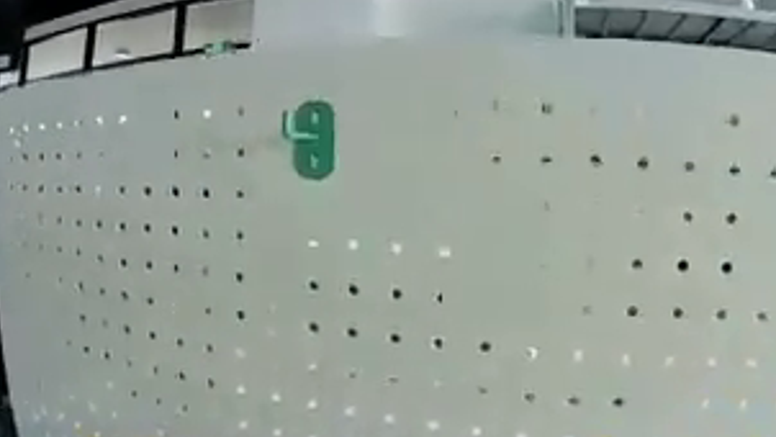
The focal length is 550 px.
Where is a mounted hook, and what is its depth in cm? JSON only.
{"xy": [312, 142], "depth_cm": 30.8}
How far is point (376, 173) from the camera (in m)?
0.298
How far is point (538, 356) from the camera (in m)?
0.276
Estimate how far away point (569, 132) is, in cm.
26.3
